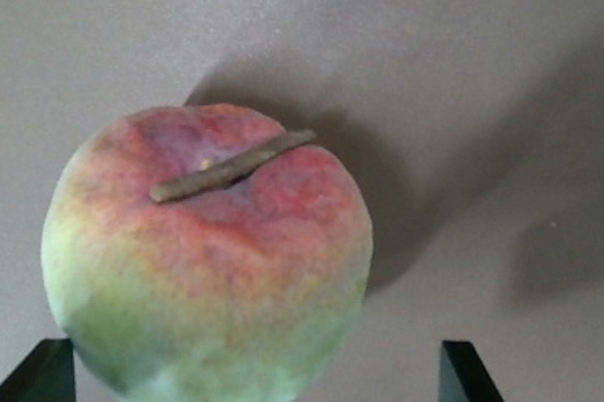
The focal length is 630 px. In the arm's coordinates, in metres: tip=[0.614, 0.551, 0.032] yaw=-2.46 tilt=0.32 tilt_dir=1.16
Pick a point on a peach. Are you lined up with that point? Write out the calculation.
Peach: at (209, 263)
Spot straight below the gripper: (264, 355)
Offset right in the picture ≈ -0.002 m
Offset up in the picture ≈ 0.039 m
Picture right, in the arm's axes = (cos(yaw), sin(yaw)) = (cos(-2.46), sin(-2.46)) = (-0.777, -0.630)
Picture up, in the arm's axes = (-sin(yaw), cos(yaw)) = (0.630, -0.777)
Move = offset right * picture right + offset up * picture up = -0.002 * (-0.777, -0.630) + 0.039 * (0.630, -0.777) = (0.026, -0.029) m
Goal = tip + move = (0.614, 0.551) + (0.026, -0.029) = (0.640, 0.522) m
Distance to move = sqrt(0.026^2 + (-0.029)^2) = 0.039 m
Lined up (within 0.02 m)? 0.039 >= 0.02, so no
